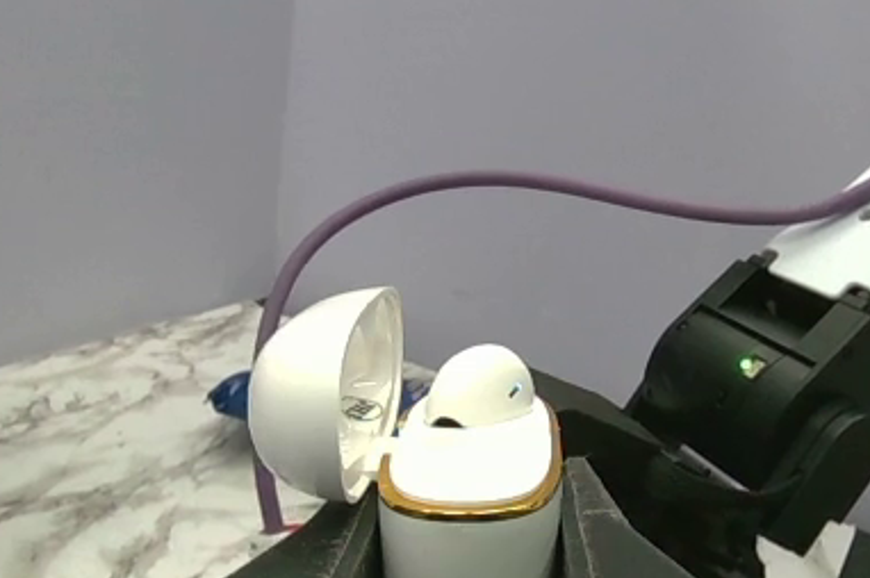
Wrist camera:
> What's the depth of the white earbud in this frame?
12.7 cm
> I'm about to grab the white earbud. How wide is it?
1.5 cm
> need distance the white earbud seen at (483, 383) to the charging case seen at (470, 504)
2.7 cm
